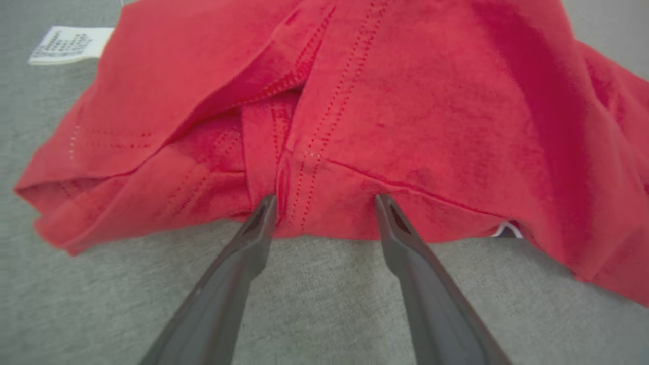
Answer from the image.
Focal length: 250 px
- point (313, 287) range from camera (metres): 0.10
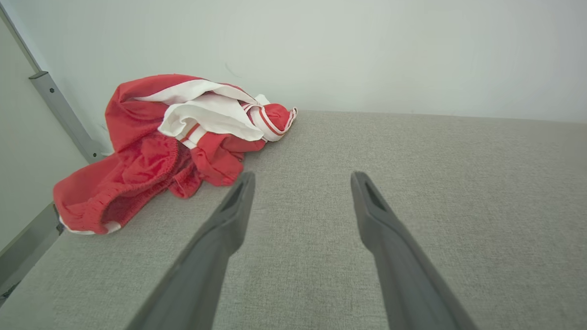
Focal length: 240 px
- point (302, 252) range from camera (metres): 0.23
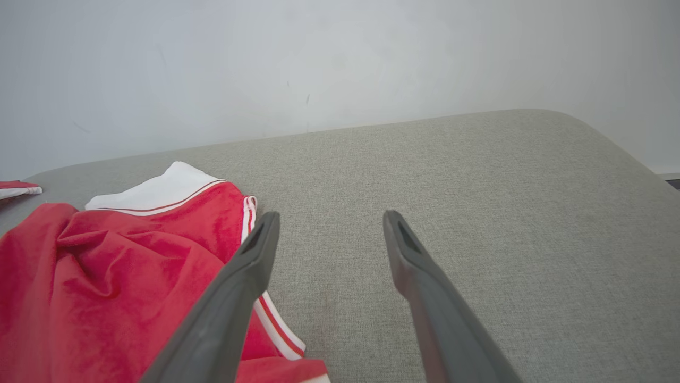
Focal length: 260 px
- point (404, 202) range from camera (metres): 0.25
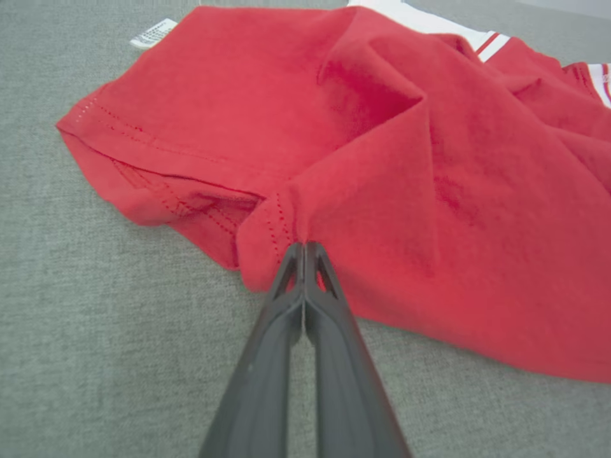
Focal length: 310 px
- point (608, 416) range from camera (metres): 0.13
